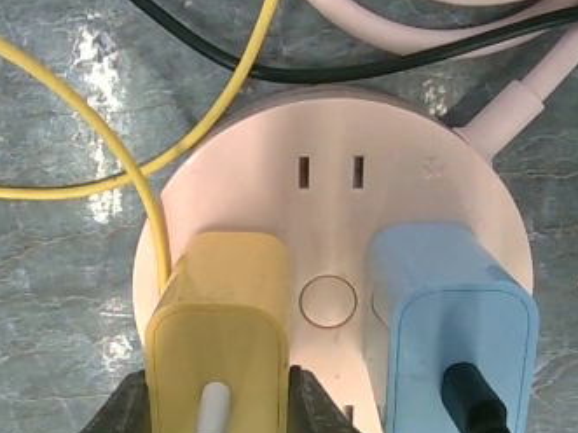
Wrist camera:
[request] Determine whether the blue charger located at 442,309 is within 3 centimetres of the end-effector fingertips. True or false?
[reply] False
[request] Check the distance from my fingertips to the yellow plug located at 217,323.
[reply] Approx. 2.8 centimetres
